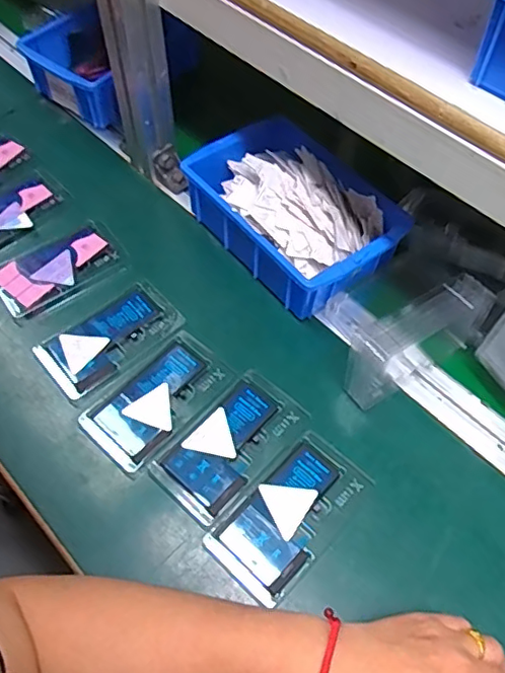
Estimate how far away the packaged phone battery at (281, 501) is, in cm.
45.0
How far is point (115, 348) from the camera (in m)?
0.532
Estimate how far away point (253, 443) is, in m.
0.477
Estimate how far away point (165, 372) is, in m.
0.502
